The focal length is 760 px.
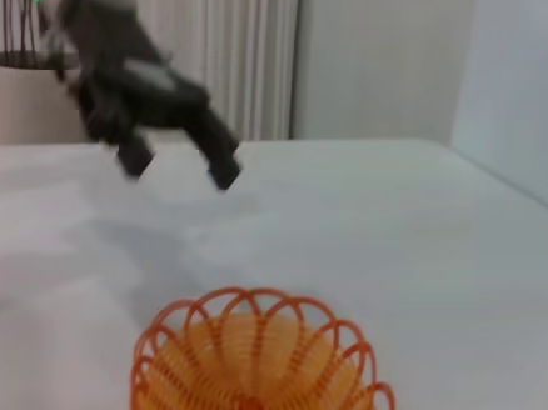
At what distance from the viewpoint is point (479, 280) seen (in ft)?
1.966

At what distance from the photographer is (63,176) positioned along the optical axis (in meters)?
0.772

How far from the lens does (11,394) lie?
0.437m

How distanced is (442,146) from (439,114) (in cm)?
5.9

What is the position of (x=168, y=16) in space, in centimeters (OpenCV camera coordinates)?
(-21.4, -38.4, 155.0)

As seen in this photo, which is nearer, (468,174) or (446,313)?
(446,313)

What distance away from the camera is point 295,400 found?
1.403 feet

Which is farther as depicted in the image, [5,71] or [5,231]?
[5,71]

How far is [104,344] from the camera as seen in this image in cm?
48.8

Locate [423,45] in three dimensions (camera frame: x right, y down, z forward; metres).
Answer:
(0.209, -0.224, 1.044)

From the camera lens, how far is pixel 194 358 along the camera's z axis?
438 millimetres

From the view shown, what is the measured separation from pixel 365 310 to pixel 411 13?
2.142ft

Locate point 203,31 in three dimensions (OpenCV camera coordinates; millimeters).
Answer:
(-146, -359, 1568)

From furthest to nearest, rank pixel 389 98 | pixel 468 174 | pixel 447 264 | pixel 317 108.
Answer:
1. pixel 317 108
2. pixel 389 98
3. pixel 468 174
4. pixel 447 264

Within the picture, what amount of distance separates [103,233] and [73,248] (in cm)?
3.5

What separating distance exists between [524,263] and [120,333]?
0.340m

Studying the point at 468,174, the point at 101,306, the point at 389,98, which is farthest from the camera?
the point at 389,98

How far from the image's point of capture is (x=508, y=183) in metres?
0.838

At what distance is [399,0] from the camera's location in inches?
43.78

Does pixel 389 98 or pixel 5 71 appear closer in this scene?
pixel 389 98

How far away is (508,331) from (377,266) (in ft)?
0.405

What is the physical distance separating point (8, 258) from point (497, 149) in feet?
1.774

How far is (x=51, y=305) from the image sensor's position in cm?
53.1
